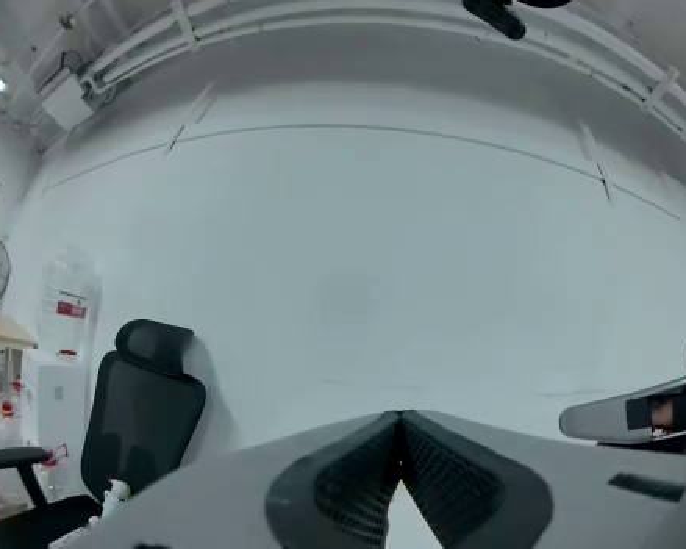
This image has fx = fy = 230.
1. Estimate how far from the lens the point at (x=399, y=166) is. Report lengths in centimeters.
About 94.3cm
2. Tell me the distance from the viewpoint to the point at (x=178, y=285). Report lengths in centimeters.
About 91.7cm
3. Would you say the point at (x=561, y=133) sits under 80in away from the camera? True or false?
True
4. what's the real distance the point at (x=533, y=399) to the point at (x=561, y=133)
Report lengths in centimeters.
About 151.4cm
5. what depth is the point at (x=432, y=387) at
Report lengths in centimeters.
About 63.9cm
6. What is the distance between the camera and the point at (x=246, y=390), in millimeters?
About 733mm
